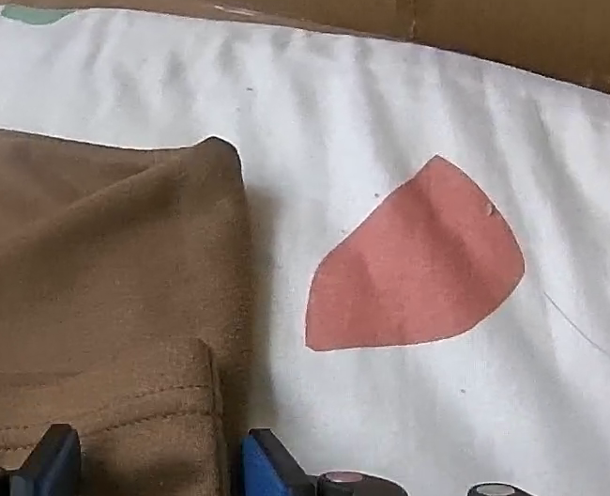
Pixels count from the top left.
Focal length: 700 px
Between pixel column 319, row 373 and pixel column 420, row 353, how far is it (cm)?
2.9 centimeters
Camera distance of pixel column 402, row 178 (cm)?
22.7 centimeters
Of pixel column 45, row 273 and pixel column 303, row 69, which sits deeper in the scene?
pixel column 303, row 69
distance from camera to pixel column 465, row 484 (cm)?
16.6 centimeters
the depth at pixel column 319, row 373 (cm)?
18.7 centimeters
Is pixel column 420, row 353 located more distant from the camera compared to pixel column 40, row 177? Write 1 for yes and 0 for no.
0
